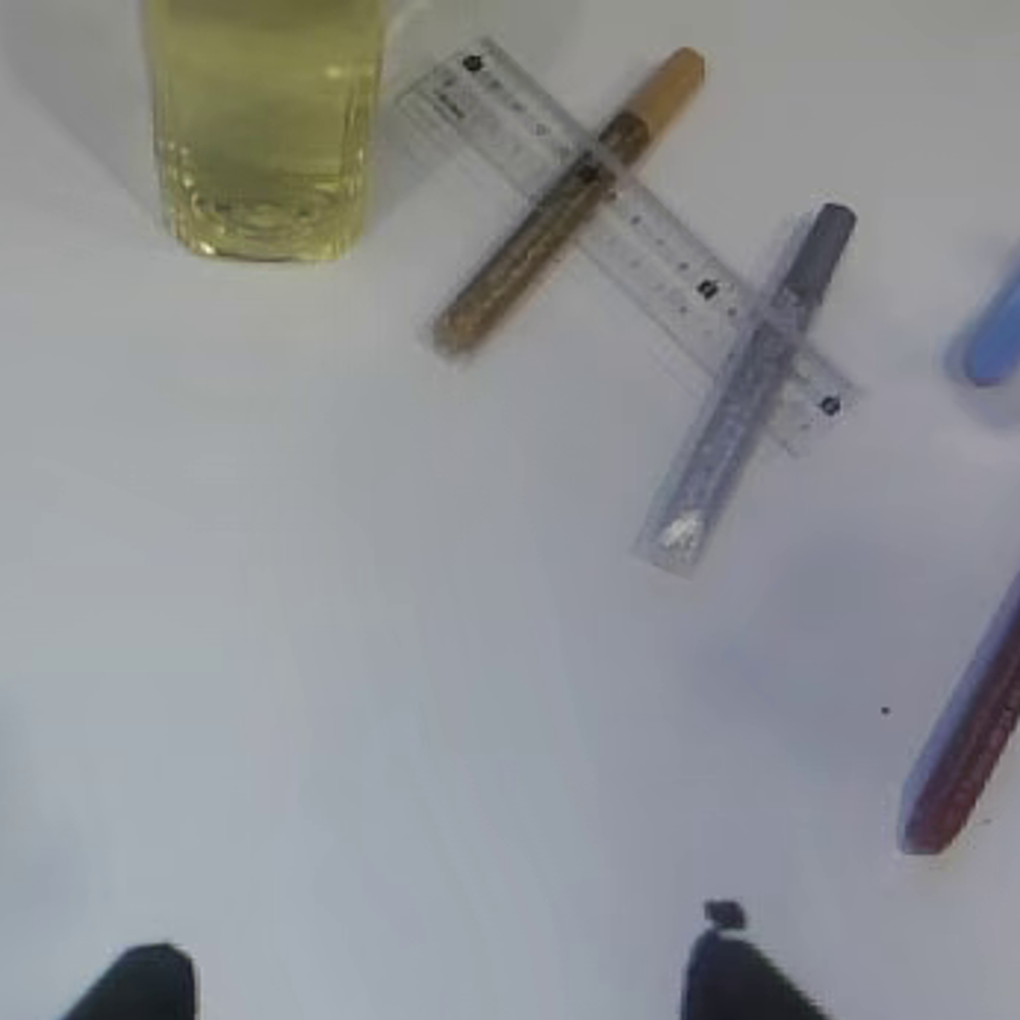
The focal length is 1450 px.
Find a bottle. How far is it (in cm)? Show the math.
Location: (263, 81)
Endpoints: (157, 129), (369, 129)
Apparent size = 369 - 157 = 212 px
Real size ≈ 5.6 cm
Depth = focal length × real size / apparent size = 1450 × 5.6 / 212 = 38.3 cm
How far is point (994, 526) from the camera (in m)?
0.435
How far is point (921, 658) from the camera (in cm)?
42.1
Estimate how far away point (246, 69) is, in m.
0.352
